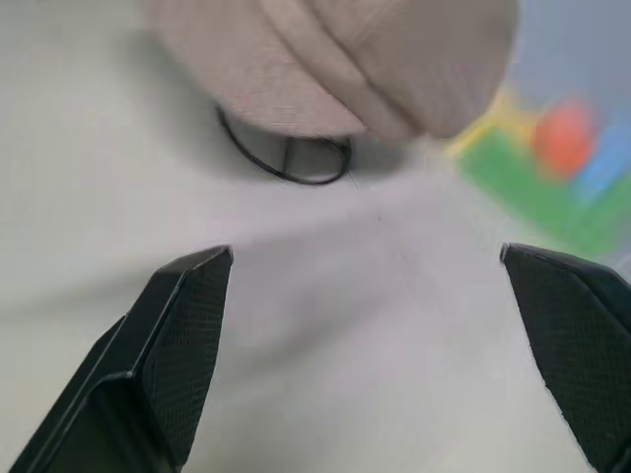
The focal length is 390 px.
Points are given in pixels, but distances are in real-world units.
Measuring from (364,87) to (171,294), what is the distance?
0.197m

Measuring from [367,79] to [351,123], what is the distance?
3.0cm

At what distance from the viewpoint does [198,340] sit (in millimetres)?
78

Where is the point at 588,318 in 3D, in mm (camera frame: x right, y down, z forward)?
(51, 15, 70)

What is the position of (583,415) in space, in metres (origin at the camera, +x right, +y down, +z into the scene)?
(0.051, 0.034, 0.072)

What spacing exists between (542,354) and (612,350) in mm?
23

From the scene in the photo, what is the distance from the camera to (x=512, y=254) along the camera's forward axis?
101mm

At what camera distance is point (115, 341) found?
63 mm

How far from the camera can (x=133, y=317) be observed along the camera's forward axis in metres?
0.067

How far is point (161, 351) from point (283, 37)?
20.3 cm

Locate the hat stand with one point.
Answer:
(287, 159)

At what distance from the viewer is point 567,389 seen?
7.7 cm

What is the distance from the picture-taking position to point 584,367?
0.235 feet

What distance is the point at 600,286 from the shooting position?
0.231 ft

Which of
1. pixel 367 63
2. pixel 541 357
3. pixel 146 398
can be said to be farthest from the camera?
pixel 367 63

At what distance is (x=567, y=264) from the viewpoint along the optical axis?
0.079 m

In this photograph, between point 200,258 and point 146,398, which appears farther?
point 200,258

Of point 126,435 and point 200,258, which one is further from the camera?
point 200,258
